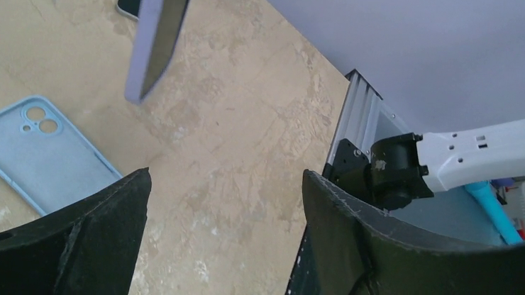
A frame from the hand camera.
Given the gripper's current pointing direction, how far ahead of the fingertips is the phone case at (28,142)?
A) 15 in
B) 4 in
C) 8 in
B
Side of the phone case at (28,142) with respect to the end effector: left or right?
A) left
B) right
A
